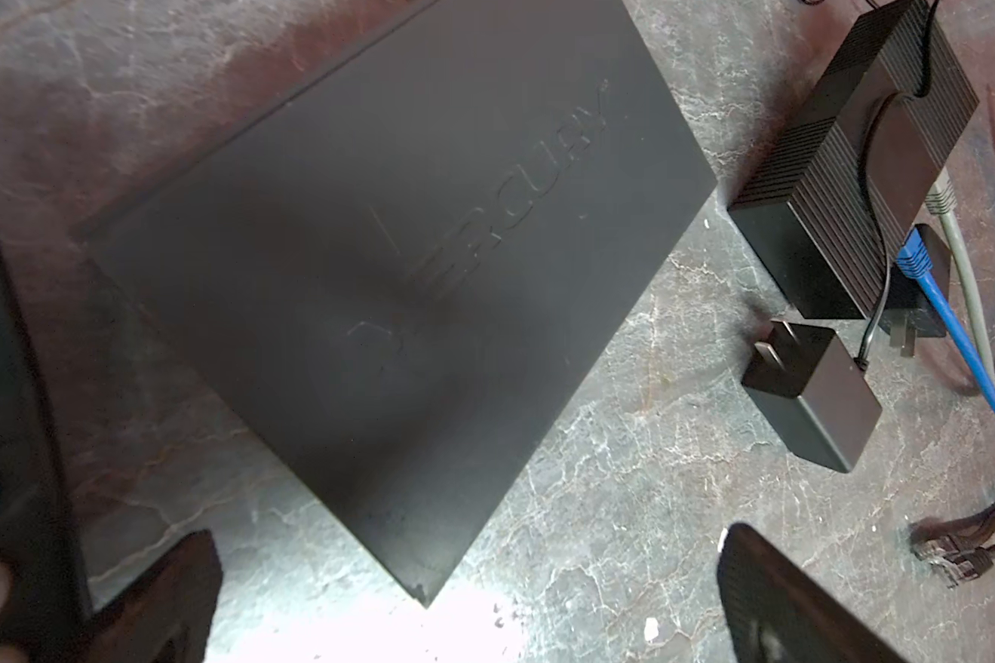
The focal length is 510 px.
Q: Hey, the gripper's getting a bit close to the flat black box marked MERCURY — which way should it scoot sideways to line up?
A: left
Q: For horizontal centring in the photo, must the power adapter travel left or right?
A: left
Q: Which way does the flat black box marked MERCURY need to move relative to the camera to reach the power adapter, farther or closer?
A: farther
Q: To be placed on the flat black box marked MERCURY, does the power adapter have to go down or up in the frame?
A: up
